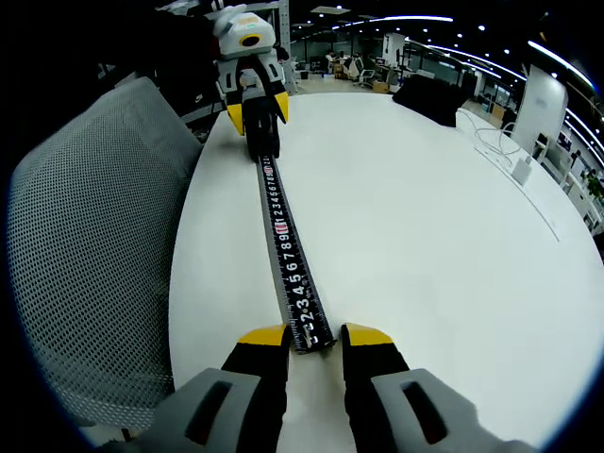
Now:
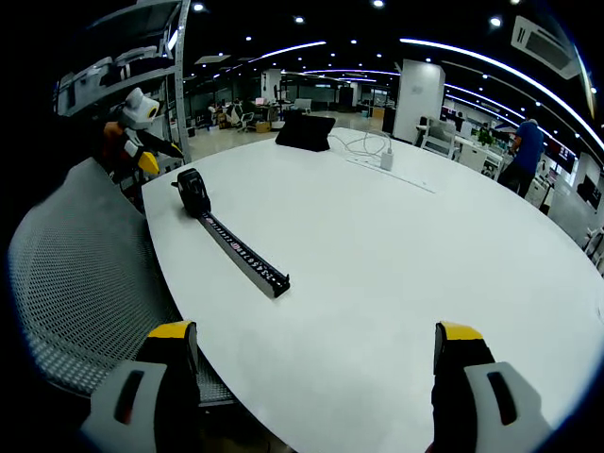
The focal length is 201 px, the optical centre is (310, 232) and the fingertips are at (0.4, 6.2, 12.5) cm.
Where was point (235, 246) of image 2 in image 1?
[282, 225]
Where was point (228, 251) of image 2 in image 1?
[266, 223]
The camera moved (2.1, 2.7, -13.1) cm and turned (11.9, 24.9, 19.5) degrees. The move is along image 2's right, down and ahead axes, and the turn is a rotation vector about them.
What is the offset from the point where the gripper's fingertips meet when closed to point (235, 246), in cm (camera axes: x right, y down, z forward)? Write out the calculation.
Same point in image 1: (282, 225)
Lens distortion: small
Corrected for the turn = (282, 225) rotated by (-11.9, -24.9, -19.5) degrees = (187, 298)
Parallax in y = 298 - 246 = 52 px
Pixels from centre = 298 - 232 = 66 px
Depth = (focal length × move down - pixels from centre × move ahead) / parallax = (201 × 2.7 - 66 × (-13.1)) / 52 = (542.7 - (-864.6)) / 52 = 1407.3 / 52 = 27.1 cm
Right of the camera ≈ -10.6 cm
Down from the camera ≈ 2.1 cm
From the fingertips = (right, down, depth) - fingertips = (-10.6, 2.1, 27.1) - (0.4, 6.2, 12.5) = (-11.0, -4.1, 14.6) cm
Between the fingers? no
